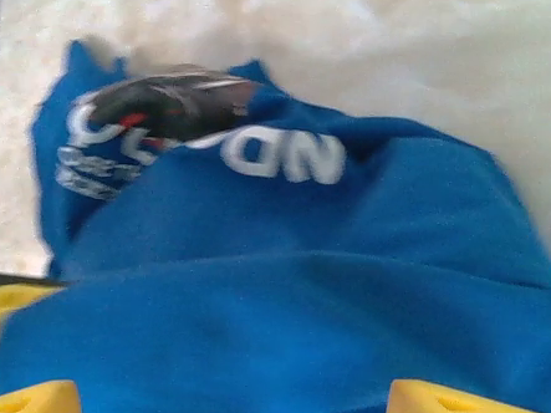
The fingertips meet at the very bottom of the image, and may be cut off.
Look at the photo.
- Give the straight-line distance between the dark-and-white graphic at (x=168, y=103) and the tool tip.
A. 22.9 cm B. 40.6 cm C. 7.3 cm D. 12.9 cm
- A
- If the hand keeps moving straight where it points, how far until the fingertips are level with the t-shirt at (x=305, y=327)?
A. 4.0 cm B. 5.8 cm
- A
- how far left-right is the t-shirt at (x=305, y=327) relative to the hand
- 2.0 cm to the right
